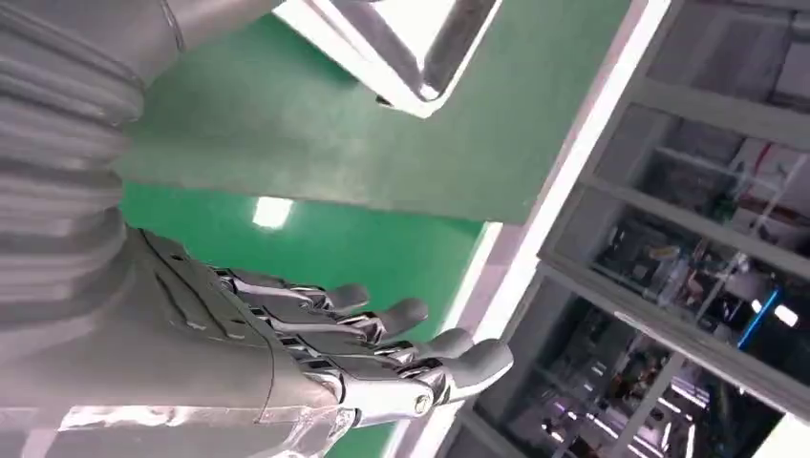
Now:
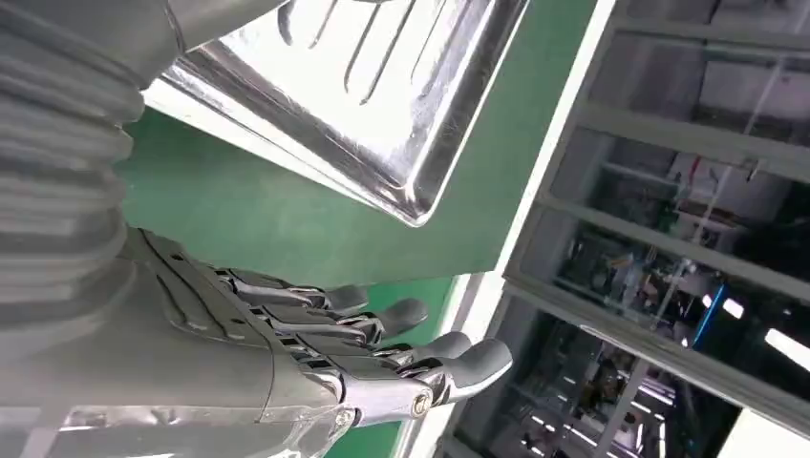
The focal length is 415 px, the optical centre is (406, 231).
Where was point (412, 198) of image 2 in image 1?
[423, 73]
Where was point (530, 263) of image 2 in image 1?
[567, 247]
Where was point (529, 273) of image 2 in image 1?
[565, 255]
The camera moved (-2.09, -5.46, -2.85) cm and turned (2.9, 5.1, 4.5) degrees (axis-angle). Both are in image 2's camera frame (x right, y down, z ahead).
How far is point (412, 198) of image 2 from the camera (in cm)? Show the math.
Same point in image 1: (423, 73)
Lens distortion: small
Without the rotation = (423, 73) rotated by (-2.9, -5.1, -4.5) degrees = (375, 97)
Parallax in y = 97 - 198 = -101 px
Pixels from centre = 97 - 231 = -134 px
Depth = (focal length * move down - pixels from centre * move ahead) / parallax = (415 * (-5.46) - (-134) * (-2.85)) / (-101) = (-2265.9 - 381.9) / (-101) = -2647.8 / (-101) = 26.2 cm
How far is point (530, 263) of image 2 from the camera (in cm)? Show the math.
Same point in image 1: (567, 247)
Lens distortion: small
Without the rotation = (567, 247) rotated by (-2.9, -5.1, -4.5) degrees = (528, 256)
Parallax in y = 256 - 263 = -7 px, too small to triangulate
Depth ≈ 303.0 cm
